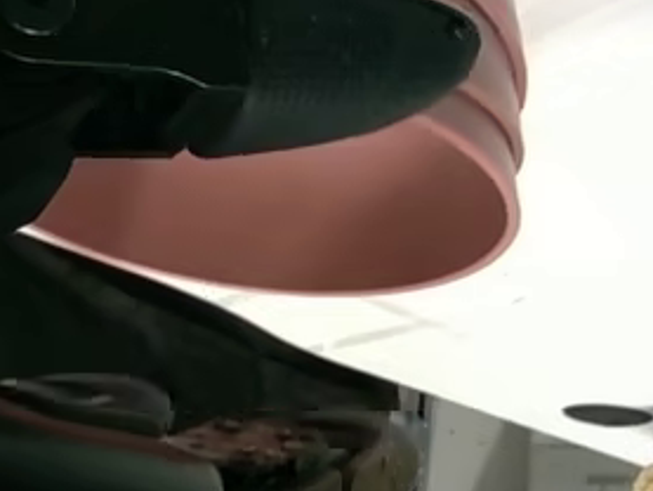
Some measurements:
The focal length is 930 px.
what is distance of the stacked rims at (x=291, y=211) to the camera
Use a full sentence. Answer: The z-distance from the camera to the stacked rims at (x=291, y=211) is 23.9 centimeters.
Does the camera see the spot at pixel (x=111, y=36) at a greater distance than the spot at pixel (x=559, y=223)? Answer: No
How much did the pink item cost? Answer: The photo can't tell me what the pink item cost.
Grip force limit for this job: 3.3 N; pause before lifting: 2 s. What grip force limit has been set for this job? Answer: 3.3 N
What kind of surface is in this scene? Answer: There is a bright white, smooth surface that looks like a tabletop.
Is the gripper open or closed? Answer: It looks open, with its dark fingers apart.
